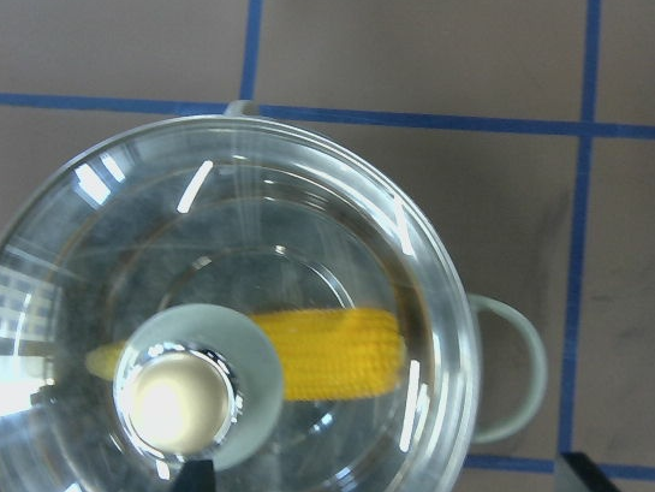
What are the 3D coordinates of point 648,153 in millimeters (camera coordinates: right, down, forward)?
(223, -64, 380)

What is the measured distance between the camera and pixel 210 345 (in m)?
0.21

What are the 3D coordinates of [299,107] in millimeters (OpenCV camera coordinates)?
(-20, -98, 398)

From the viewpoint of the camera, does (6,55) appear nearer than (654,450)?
No

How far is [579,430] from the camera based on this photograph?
374 mm

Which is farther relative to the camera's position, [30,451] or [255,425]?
[30,451]

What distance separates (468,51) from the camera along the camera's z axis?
0.39 metres

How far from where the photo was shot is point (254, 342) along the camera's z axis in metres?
0.22

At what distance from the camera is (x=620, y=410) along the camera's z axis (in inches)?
14.69

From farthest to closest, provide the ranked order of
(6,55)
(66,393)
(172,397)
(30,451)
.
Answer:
1. (6,55)
2. (66,393)
3. (30,451)
4. (172,397)

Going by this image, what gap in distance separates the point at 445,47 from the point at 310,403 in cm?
26.0

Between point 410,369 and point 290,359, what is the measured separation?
6.6cm

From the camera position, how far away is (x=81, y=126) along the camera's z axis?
0.41 meters

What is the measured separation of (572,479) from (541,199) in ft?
0.93

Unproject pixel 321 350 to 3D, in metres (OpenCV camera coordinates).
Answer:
(-0.003, 0.056, 0.295)

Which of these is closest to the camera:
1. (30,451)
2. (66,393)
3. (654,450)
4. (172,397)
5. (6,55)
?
(172,397)

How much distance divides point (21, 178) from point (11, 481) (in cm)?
22.8

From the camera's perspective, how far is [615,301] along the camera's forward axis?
0.38 meters

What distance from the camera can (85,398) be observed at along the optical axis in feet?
1.00

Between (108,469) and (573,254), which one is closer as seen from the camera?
(108,469)

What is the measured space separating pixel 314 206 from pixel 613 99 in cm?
23.0

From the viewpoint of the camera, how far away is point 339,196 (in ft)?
0.91

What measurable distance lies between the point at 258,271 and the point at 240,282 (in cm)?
1.4
